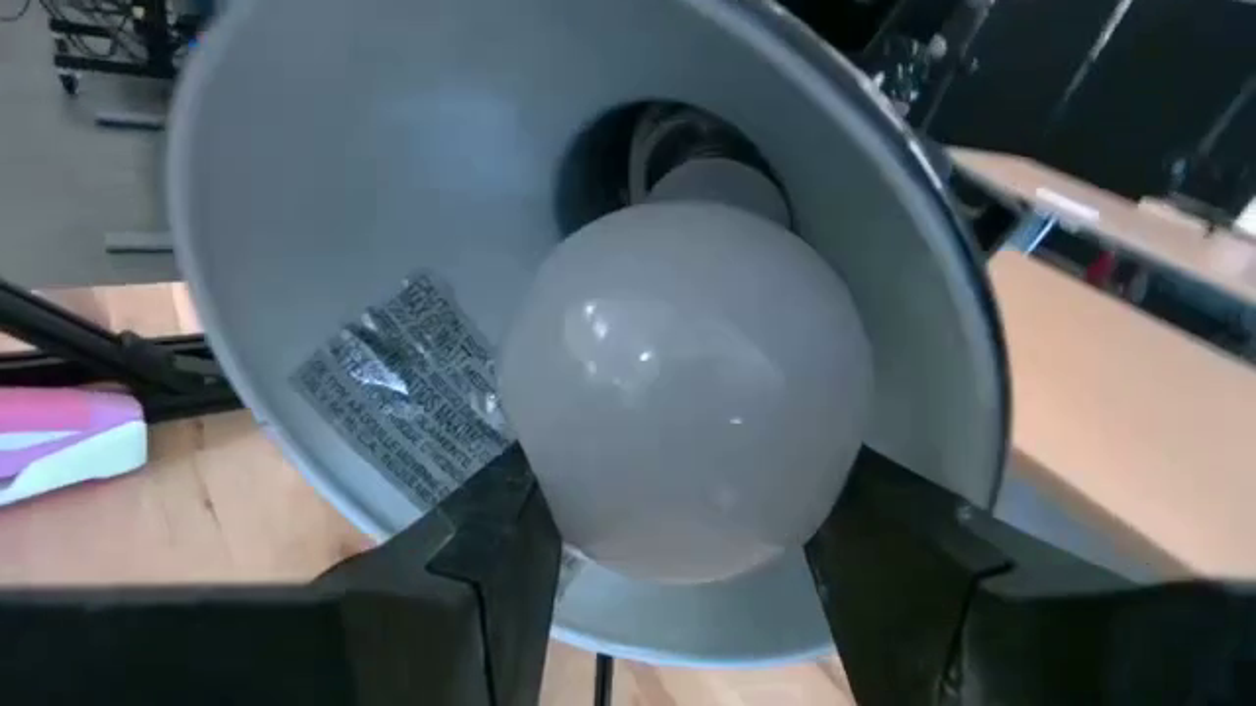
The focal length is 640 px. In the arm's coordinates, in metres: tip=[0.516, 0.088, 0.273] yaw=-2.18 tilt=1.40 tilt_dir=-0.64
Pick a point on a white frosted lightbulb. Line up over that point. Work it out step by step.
White frosted lightbulb: pixel (685, 393)
Where the gripper would land: (689, 456)
Gap right in the image ≈ -0.009 m
Gap up in the image ≈ -0.023 m (as if seen from straight overhead; perspective puts the point's pixel above the landing spot)
Image right, in the arm's axes = (cos(yaw), sin(yaw)) = (cos(-2.18), sin(-2.18)) = (-0.572, -0.820)
Image up, in the arm's axes = (-sin(yaw), cos(yaw)) = (0.820, -0.572)
Move = gap right * image right + gap up * image up = -0.009 * (-0.572, -0.820) + (-0.023) * (0.820, -0.572) = (-0.014, 0.021) m
Target = tip + move = (0.516, 0.088) + (-0.014, 0.021) = (0.502, 0.109) m
Distance to move = sqrt((-0.014)^2 + 0.021^2) = 0.025 m
Already lined up (within 0.02 m)? 0.025 >= 0.02, so no
